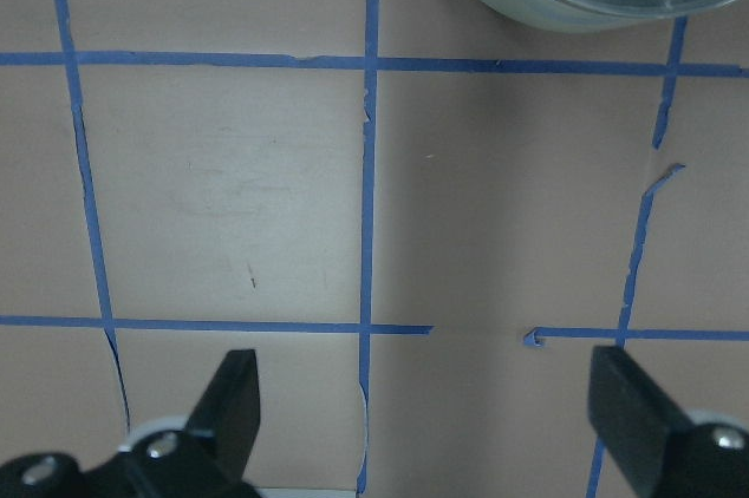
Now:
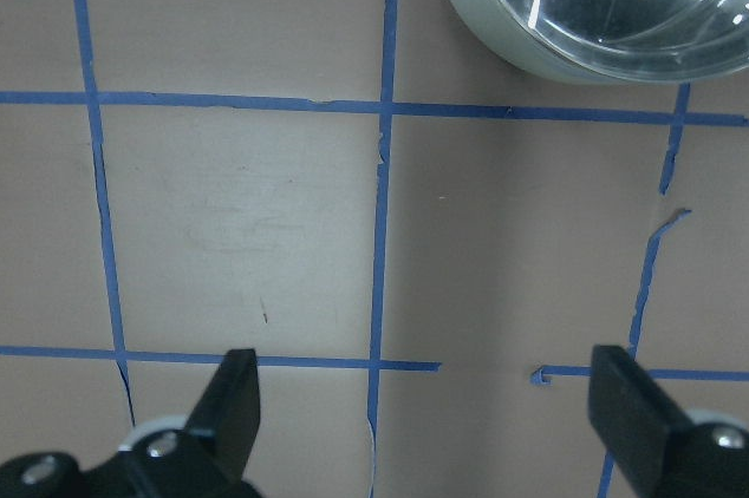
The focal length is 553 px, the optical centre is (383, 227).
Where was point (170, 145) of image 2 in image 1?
[151, 106]
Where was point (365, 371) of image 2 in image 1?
[356, 335]
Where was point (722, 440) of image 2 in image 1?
on the gripper
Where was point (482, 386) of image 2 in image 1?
[475, 350]
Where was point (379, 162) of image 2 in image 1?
[365, 120]
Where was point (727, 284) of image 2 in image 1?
[723, 242]
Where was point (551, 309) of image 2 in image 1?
[543, 270]
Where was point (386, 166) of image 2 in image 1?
[373, 125]
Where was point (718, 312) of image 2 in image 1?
[714, 270]
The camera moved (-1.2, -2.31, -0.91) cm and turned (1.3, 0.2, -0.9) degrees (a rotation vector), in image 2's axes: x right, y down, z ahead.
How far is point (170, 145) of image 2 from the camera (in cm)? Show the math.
Same point in image 1: (151, 106)
Lens distortion: small
With the camera's turn undone = (151, 106) rotated by (-1.3, -0.2, 0.9) degrees = (152, 115)
Disparity in y = 115 - 145 = -30 px
Pixels from centre = 115 - 227 = -112 px
Depth = (focal length * move down - pixels from centre * move ahead) / disparity = (553 * (-2.31) - (-112) * (-0.91)) / (-30) = (-1277.43 - 101.92) / (-30) = -1379.35 / (-30) = 46.0 cm
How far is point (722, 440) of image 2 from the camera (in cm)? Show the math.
Same point in image 1: it moves with the camera, so can't triangulate
Depth by eye ~ 9.8 cm
